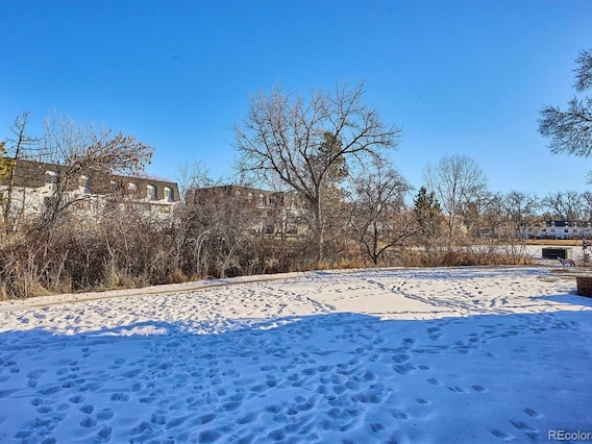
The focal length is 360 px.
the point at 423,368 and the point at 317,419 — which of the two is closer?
the point at 317,419

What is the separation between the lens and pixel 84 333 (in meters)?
4.96

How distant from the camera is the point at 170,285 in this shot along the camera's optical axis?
31.2 ft

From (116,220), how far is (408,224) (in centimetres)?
1298

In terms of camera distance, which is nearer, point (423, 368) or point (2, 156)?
point (423, 368)

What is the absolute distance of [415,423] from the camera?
2728mm

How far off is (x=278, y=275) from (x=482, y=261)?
10.2 m

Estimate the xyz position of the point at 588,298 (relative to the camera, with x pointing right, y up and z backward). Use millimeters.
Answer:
(5800, -1523, -7377)

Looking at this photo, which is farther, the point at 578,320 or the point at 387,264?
the point at 387,264

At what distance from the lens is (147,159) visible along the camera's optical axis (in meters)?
12.7

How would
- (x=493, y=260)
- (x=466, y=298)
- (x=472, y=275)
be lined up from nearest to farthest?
1. (x=466, y=298)
2. (x=472, y=275)
3. (x=493, y=260)

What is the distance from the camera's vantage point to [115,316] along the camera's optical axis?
19.3 ft

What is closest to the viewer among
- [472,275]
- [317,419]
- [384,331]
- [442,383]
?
[317,419]

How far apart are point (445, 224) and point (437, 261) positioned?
13.3 feet

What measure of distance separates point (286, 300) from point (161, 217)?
691cm

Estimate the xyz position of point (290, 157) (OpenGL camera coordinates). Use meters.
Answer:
(-0.33, 3.52, -19.77)

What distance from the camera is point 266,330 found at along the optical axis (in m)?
5.19

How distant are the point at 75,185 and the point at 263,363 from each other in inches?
443

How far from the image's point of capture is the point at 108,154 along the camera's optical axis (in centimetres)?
1199

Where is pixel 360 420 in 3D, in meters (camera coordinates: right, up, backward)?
(0.49, -1.52, -2.77)

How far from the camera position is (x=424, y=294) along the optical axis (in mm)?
7929

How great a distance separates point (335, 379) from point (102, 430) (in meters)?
2.02

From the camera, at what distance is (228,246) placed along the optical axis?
12924mm
